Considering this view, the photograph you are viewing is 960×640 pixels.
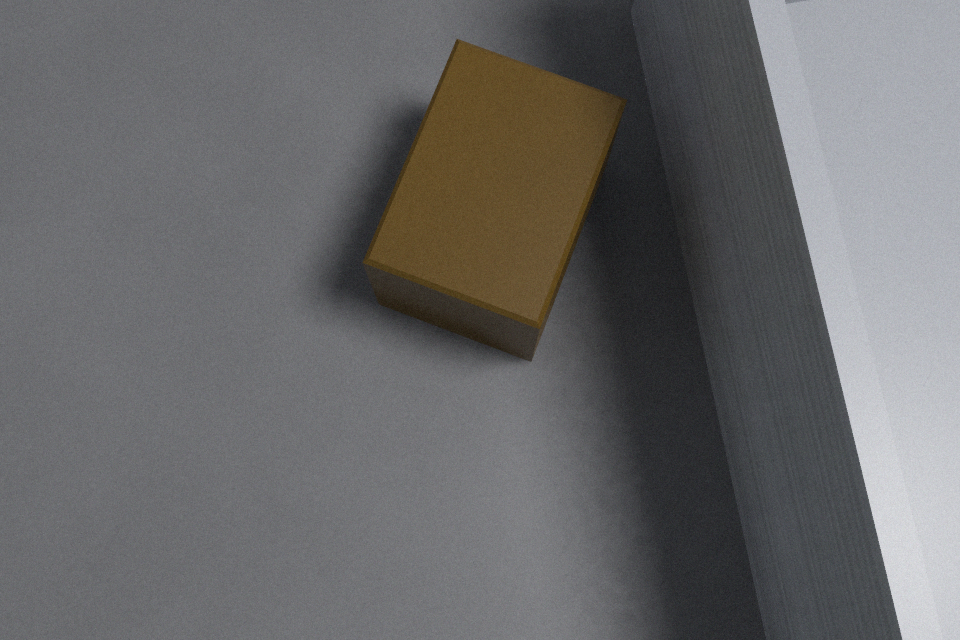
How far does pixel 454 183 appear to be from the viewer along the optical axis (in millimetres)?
200

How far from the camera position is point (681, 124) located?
0.709 feet

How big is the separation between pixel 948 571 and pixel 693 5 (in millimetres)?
117

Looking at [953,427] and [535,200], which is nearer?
[535,200]

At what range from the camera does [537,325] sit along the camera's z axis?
195 millimetres

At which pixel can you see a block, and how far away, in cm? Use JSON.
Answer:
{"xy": [492, 199], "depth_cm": 20.0}

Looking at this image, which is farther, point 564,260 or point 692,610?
point 692,610

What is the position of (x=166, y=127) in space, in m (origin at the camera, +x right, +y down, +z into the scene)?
(-0.066, -0.041, 0.239)

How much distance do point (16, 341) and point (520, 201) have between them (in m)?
0.11

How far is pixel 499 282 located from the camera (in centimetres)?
19.6

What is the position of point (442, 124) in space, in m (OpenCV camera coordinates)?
(-0.007, -0.035, 0.203)

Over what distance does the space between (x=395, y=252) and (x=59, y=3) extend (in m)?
0.11

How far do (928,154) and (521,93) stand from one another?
9.1 centimetres

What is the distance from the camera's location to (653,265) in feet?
0.76

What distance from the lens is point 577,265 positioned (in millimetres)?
233

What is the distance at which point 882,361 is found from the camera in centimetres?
22.5

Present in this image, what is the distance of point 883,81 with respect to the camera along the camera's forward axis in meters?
0.24

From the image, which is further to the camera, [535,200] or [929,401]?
[929,401]
